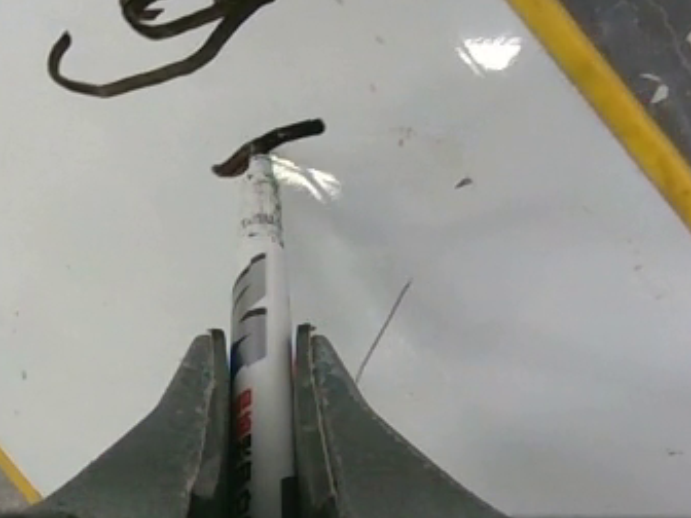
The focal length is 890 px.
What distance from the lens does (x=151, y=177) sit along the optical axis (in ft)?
0.660

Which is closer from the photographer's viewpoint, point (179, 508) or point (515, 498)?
point (179, 508)

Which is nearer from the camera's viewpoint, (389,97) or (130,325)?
(389,97)

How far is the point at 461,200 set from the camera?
0.176 metres

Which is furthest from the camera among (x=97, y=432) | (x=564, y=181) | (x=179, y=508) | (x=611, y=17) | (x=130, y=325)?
(x=611, y=17)

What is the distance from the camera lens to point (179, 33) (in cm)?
18.3

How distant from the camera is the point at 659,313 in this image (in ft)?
0.560

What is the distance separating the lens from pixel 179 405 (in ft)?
0.352

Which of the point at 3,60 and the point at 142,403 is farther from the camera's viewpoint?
the point at 142,403

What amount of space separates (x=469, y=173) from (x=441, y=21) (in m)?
0.029

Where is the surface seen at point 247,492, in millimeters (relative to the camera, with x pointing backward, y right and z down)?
(-110, -12, 29)

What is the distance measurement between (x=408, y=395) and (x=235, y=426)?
8.4 cm

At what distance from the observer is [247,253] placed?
0.162 meters

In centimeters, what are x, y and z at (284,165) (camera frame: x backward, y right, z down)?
(-18.7, -1.3, -2.0)

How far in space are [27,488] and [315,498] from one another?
213mm

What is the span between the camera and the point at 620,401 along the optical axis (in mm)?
181

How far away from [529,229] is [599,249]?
0.013 m

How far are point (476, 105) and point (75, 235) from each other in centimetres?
10.7

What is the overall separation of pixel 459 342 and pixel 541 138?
48 millimetres

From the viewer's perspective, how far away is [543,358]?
0.184 m

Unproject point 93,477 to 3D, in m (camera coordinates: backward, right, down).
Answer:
(-0.086, -0.025, 0.022)

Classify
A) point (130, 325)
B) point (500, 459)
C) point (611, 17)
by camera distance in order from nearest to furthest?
point (500, 459), point (130, 325), point (611, 17)

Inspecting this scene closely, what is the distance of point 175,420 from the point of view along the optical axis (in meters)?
0.103
